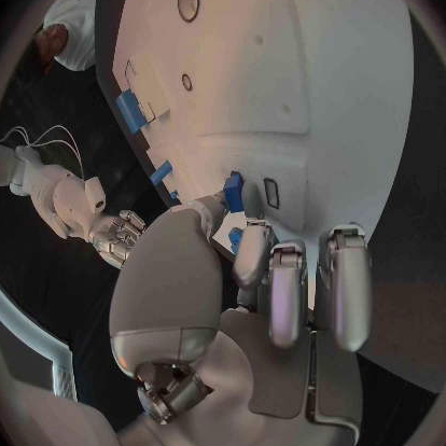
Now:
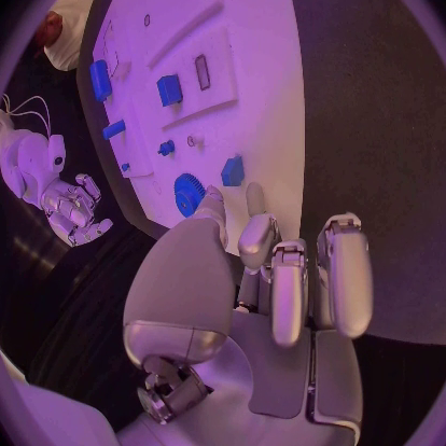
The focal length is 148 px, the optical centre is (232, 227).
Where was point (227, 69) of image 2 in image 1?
[301, 200]
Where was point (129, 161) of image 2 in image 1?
[174, 191]
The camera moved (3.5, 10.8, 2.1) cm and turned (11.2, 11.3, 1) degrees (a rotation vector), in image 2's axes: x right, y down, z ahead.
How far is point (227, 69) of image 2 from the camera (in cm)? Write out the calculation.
Match in image 1: (301, 200)
Lens distortion: too large to triangulate
Depth ~ 9.4 cm
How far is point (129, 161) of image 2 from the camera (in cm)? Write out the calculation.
Match in image 1: (174, 191)
Lens distortion: too large to triangulate
Depth ~ 25.1 cm
